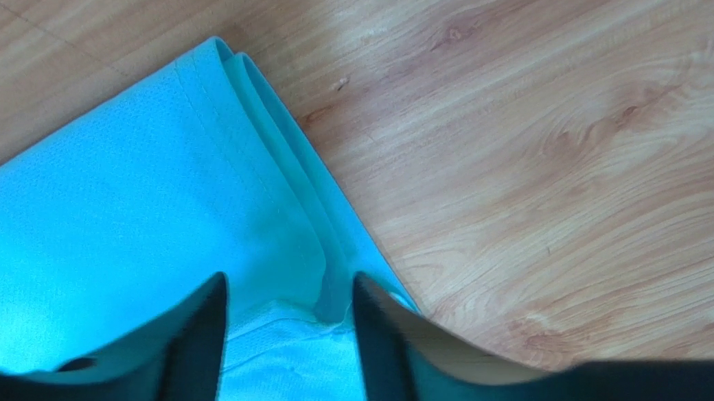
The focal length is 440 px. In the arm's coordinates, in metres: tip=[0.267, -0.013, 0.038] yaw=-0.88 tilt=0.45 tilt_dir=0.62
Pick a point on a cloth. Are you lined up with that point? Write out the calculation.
Cloth: at (176, 189)
Where the gripper would land: (292, 256)
Offset right in the image ≈ -0.040 m
Offset up in the image ≈ 0.028 m
Image right, in the arm's axes = (cos(yaw), sin(yaw)) = (cos(-0.88), sin(-0.88)) = (0.637, -0.771)
Image up, in the arm's axes = (-sin(yaw), cos(yaw)) = (0.771, 0.637)
Move = offset right · image right + offset up · image up = -0.040 · (0.637, -0.771) + 0.028 · (0.771, 0.637) = (-0.004, 0.049) m
New position = tip + move = (0.267, -0.013) + (-0.004, 0.049) = (0.263, 0.036) m
Length of the move = √((-0.004)² + 0.049²) = 0.049 m
Lined up (within 0.02 m)? 0.049 ≥ 0.02, so no
